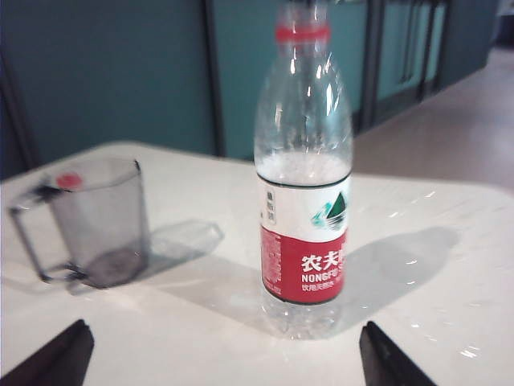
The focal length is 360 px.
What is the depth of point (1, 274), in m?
0.361
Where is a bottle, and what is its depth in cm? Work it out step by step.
Position in the image: (302, 144)
Edge pixels: (256, 169), (350, 169)
Apparent span = 350 - 256 = 94 px
Actual span: about 5.9 cm
Distance = focal length * actual span / apparent span = 360 * 5.9 / 94 = 22.6 cm
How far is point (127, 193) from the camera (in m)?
0.311
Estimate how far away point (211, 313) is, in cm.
30.0
